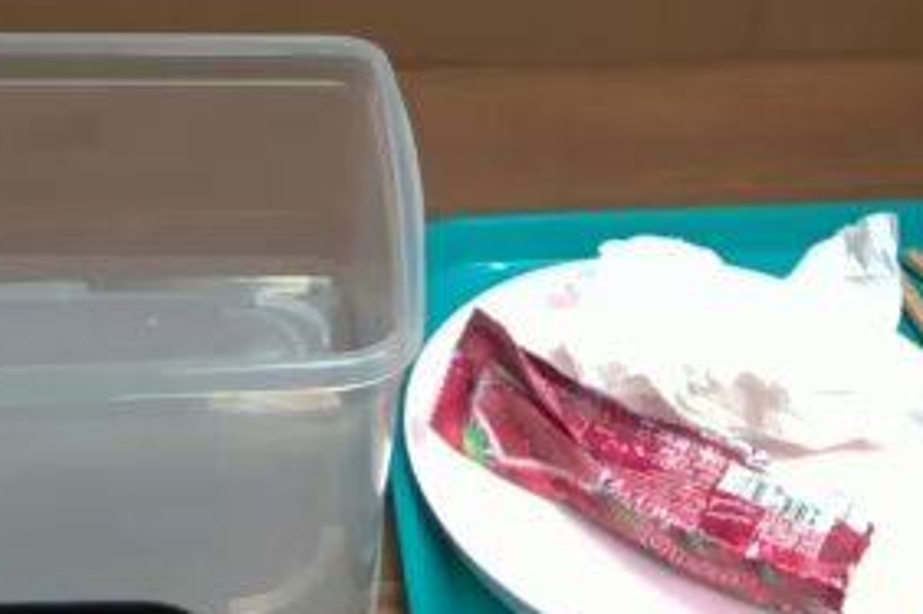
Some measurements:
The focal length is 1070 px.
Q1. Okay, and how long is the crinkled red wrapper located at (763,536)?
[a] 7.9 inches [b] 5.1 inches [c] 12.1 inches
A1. [b]

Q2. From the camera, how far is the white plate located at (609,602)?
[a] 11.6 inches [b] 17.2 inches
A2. [a]

